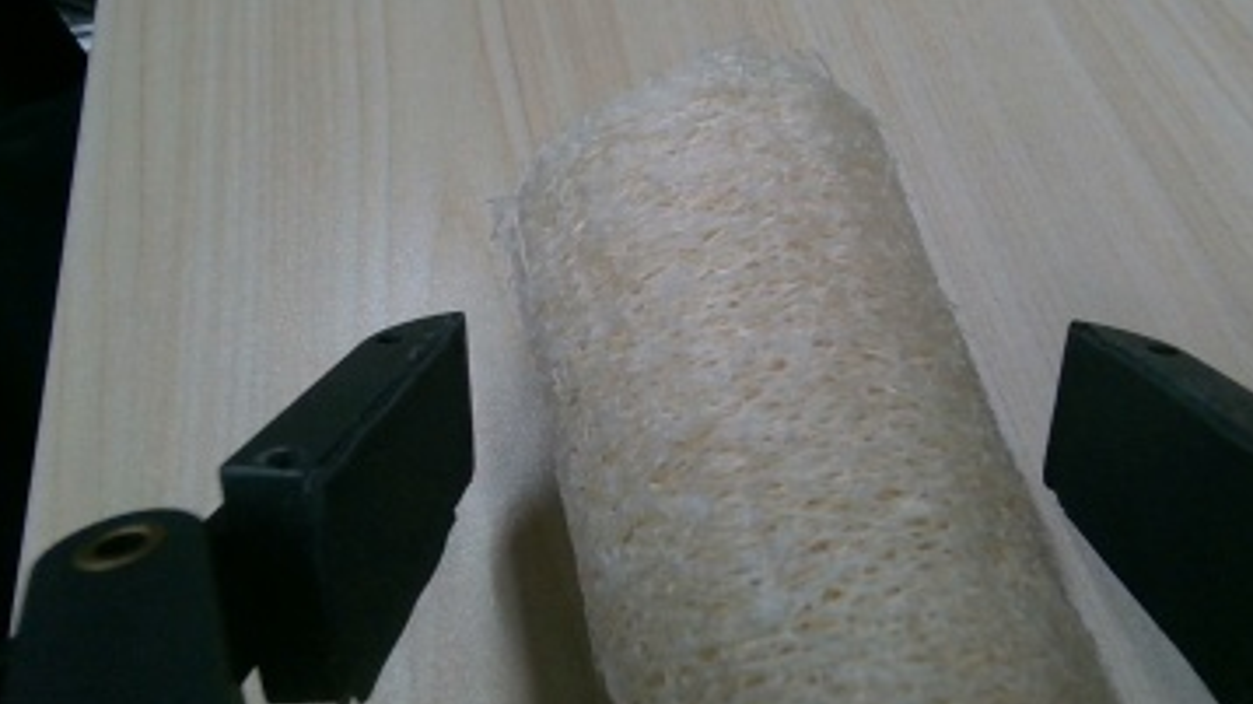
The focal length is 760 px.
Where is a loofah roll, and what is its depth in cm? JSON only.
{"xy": [817, 576], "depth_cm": 6.1}
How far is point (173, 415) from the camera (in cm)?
12.2
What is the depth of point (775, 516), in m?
0.06
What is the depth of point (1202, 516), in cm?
6.9
